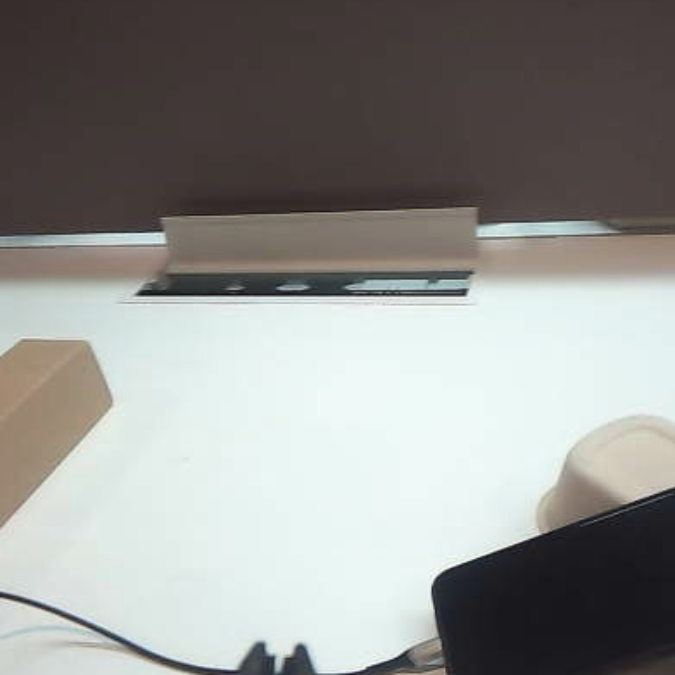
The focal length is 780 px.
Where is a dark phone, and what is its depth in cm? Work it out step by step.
Position in the image: (658, 574)
Edge pixels: (574, 522), (626, 661)
Span in pixels = sqrt((626 - 574)^2 + (661 - 522)^2) = 148 px
Physical span: about 7.5 cm
Distance = focal length * physical span / span in pixels = 780 * 7.5 / 148 = 39.5 cm
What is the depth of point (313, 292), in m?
0.822
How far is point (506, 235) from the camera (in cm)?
88.2
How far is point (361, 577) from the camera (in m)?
0.476
